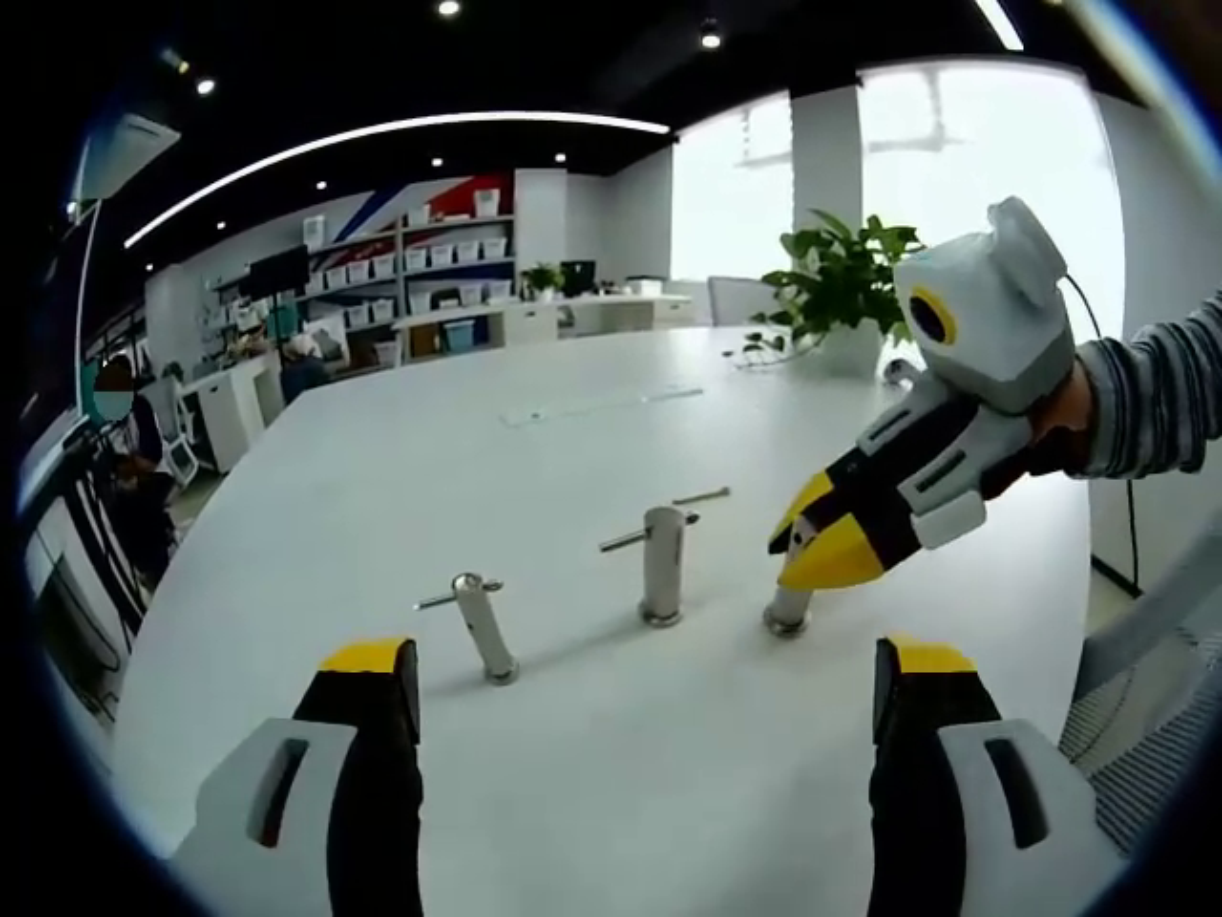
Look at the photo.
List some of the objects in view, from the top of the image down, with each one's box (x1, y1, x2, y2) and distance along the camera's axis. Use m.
- white storage bin: [474, 189, 500, 218]; 3.915 m
- green potted plant: [743, 210, 924, 374]; 0.687 m
- white storage bin: [430, 245, 454, 267]; 3.904 m
- white storage bin: [403, 246, 428, 273]; 3.797 m
- white storage bin: [372, 254, 395, 279]; 3.689 m
- green potted plant: [521, 262, 563, 302]; 2.983 m
- white chair: [708, 277, 779, 327]; 1.605 m
- white storage bin: [409, 292, 432, 315]; 4.064 m
- blue storage bin: [443, 319, 475, 353]; 4.149 m

